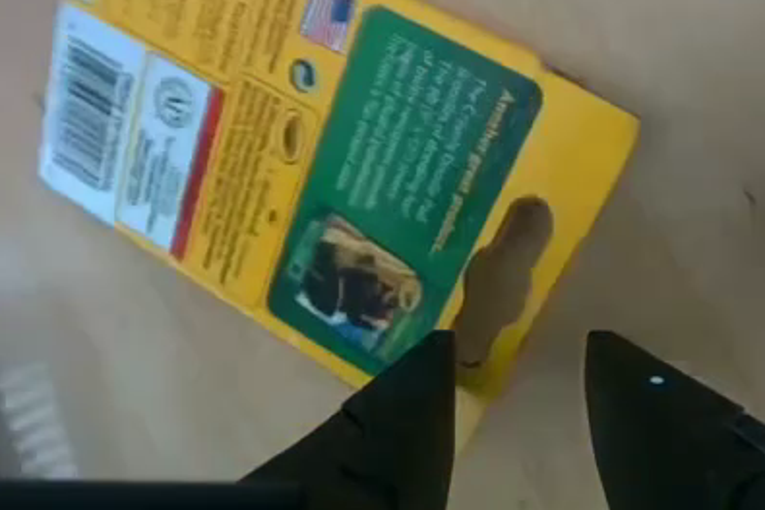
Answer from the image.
What is the depth value of the yellow-and-green crayon box located at x=320, y=167 (inches)? Just the number. 4.6
How far do the fingertips need to slide left or right to match up with the yellow-and-green crayon box located at x=320, y=167 (inches)? Just the number. Use signs: + is right. -1.4
